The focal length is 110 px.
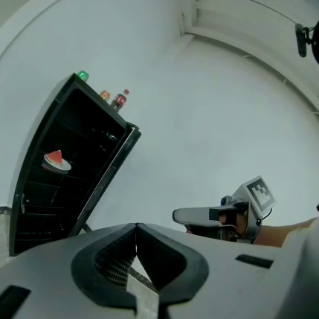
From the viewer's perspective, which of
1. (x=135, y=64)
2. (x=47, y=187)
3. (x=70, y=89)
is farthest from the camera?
(x=135, y=64)

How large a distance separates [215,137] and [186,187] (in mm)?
455

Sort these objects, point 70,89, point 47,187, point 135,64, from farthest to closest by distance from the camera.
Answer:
1. point 135,64
2. point 47,187
3. point 70,89

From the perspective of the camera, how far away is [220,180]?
2.751 ft

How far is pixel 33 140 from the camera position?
0.234 m

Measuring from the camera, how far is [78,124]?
1.962 feet

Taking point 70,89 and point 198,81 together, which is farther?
point 198,81

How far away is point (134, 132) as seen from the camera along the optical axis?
1.878 feet

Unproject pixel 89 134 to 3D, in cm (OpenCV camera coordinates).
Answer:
(-44.0, -17.0, 62.4)

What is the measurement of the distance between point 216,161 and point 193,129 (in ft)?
1.015

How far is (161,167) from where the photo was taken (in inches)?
35.90

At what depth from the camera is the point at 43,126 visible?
24.8 cm

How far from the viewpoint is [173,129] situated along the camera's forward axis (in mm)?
938

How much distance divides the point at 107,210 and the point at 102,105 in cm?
92.1

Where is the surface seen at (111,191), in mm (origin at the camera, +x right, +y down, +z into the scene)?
(-429, 294, 936)

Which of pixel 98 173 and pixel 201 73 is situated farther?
pixel 201 73

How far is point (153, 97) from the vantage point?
988 millimetres

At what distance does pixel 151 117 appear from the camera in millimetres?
972

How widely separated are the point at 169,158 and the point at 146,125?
1.139ft

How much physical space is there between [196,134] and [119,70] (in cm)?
76.7

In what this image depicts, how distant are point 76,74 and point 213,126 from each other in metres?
0.945

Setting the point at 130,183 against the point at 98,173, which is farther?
the point at 130,183

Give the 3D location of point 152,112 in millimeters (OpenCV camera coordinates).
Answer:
(-57, -421, 976)
